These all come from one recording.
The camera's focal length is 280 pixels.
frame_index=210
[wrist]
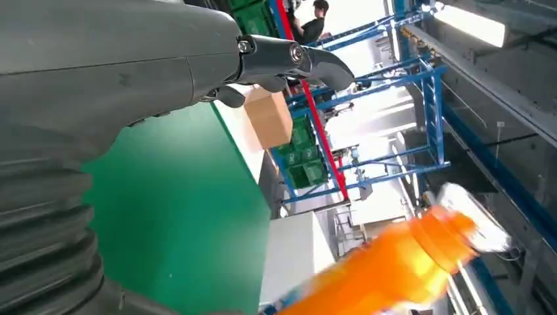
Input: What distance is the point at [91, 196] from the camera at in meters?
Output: about 0.41 m
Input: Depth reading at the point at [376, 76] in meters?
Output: about 2.85 m
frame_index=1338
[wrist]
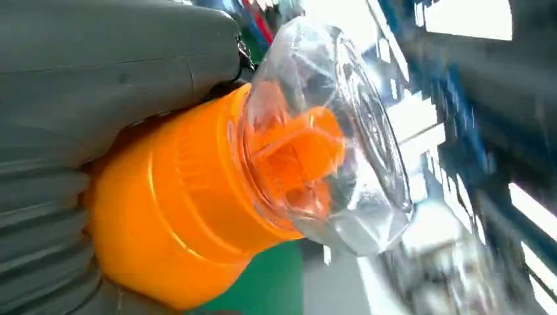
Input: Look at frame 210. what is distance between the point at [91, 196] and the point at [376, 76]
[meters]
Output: about 2.88 m
